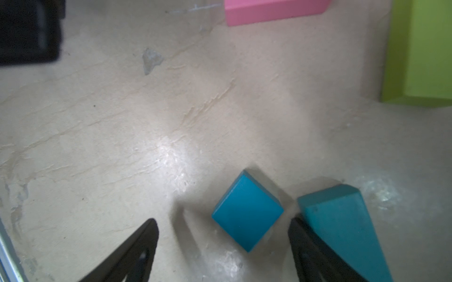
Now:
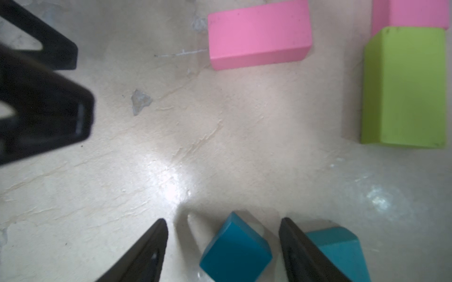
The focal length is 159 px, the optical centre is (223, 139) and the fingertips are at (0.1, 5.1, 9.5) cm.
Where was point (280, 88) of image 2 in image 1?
[298, 44]
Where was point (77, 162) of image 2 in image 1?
[90, 121]
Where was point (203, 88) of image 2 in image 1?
[216, 46]
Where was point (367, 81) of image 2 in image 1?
[393, 35]
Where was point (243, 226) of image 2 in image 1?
[254, 183]
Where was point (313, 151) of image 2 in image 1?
[329, 111]
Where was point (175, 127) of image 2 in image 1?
[187, 86]
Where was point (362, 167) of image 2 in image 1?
[380, 127]
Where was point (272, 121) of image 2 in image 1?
[287, 79]
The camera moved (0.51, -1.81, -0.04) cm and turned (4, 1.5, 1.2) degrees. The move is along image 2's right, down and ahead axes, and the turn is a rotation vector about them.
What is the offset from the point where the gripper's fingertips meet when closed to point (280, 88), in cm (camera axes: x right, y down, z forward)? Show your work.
In image 1: (298, 44)
Lens distortion: small, but non-square pixels can throw off triangulation
Estimated depth ≈ 10.6 cm
Right of the camera ≈ 3.8 cm
Down from the camera ≈ -3.2 cm
Offset = (right, down, depth) - fingertips = (3.8, -3.2, 10.6) - (0.1, 5.1, 9.5) = (3.7, -8.3, 1.1) cm
Between the fingers? no
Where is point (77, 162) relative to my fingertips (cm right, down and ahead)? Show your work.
In image 1: (90, 121)
Lens distortion: small, but non-square pixels can throw off triangulation
Estimated depth ≈ 11.8 cm
Right of the camera = (x - centre x) · depth / focal length = (77 - 223) · 11.8 / 159 = -10.8 cm
Down from the camera = (y - centre y) · depth / focal length = (162 - 139) · 11.8 / 159 = 1.7 cm
Offset = (right, down, depth) - fingertips = (-10.8, 1.7, 11.8) - (0.1, 5.1, 9.5) = (-10.9, -3.4, 2.3) cm
Between the fingers? no
